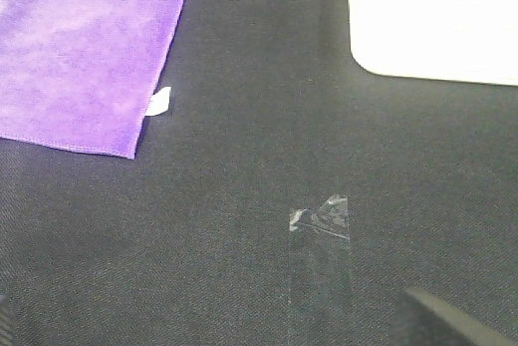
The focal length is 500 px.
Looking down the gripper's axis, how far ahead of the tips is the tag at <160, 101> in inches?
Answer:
About 14.7 in.
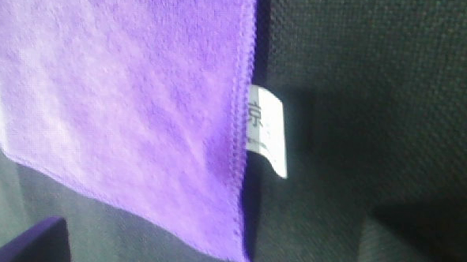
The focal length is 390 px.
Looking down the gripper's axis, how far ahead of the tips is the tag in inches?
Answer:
About 0.9 in.
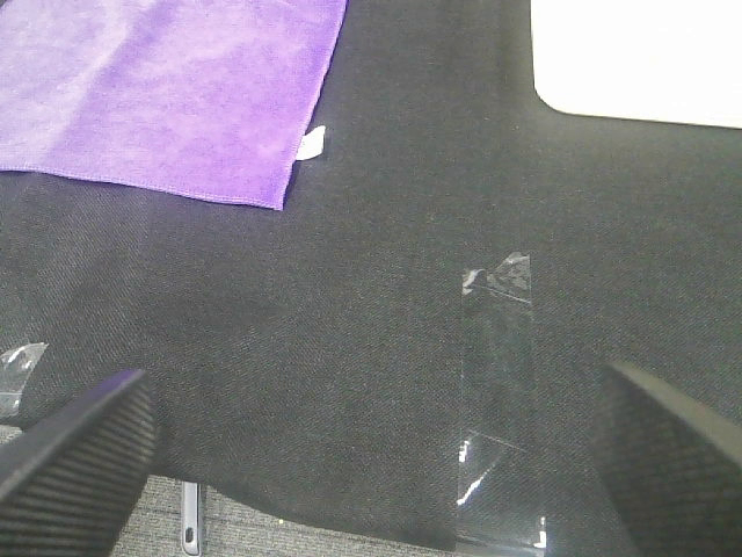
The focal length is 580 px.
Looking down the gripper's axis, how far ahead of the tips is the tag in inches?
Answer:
About 14.8 in.
